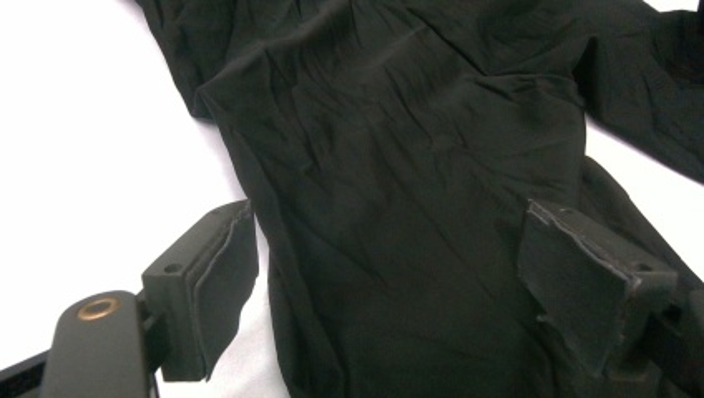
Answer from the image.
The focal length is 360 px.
From the camera, how far is the spot at pixel column 450, row 194? Use m. Answer in a sentence. The spot at pixel column 450, row 194 lies at roughly 0.169 m from the camera.
How far does the camera sit from the spot at pixel column 425, row 264? Use m. Answer in a sentence. The spot at pixel column 425, row 264 is at a depth of 0.151 m.
Which one's nearer, the spot at pixel column 312, row 20 or the spot at pixel column 229, row 169? Answer in a sentence. For the spot at pixel column 312, row 20 versus the spot at pixel column 229, row 169, closer to the camera is the spot at pixel column 229, row 169.
Tell me the distance from the viewpoint to the spot at pixel column 24, row 199. Use m. Answer in a sentence. The depth of the spot at pixel column 24, row 199 is 0.134 m.
